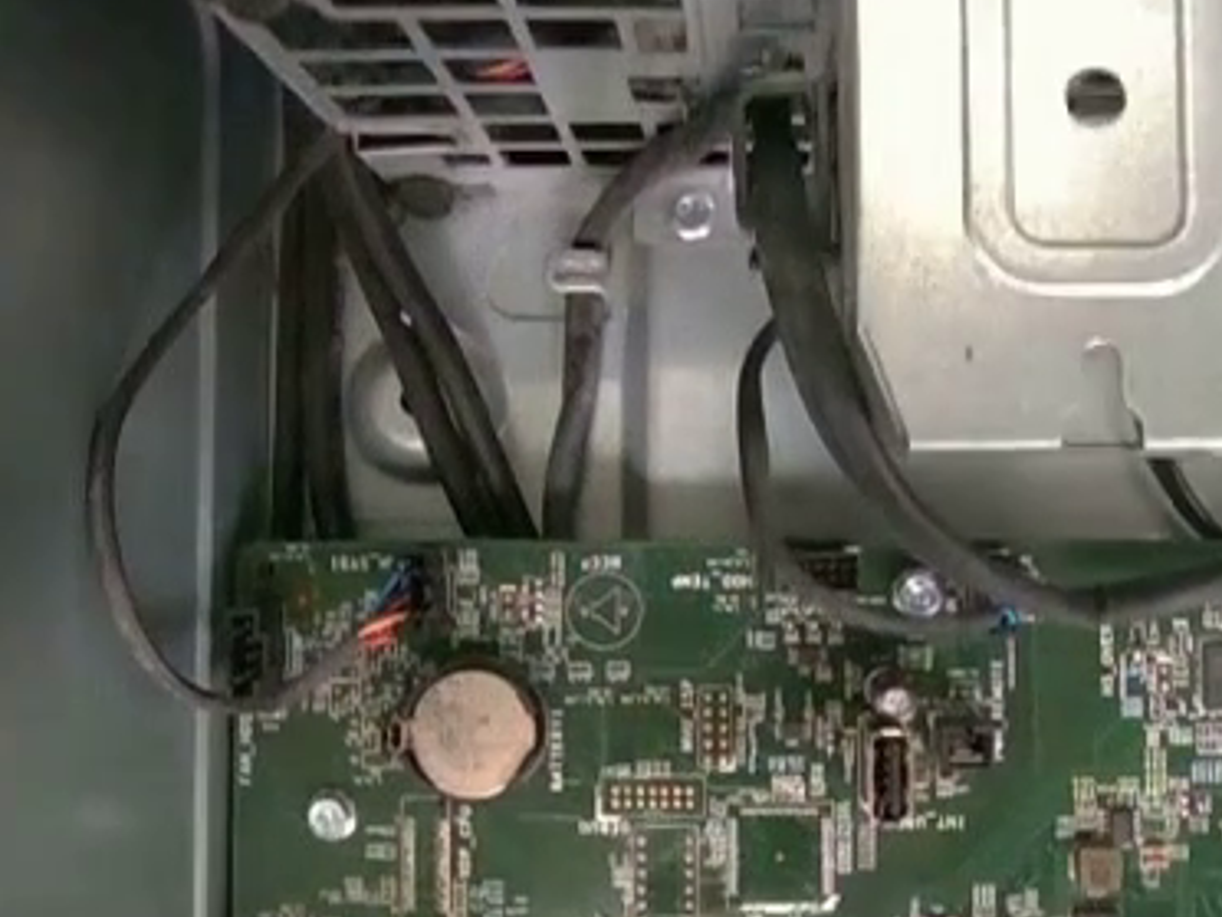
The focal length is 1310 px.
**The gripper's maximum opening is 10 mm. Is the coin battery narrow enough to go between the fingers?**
nope

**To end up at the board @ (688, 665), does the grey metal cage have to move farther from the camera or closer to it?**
farther

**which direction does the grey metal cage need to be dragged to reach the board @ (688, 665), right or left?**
left

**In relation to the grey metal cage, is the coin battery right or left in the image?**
left

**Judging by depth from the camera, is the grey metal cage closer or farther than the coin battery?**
closer

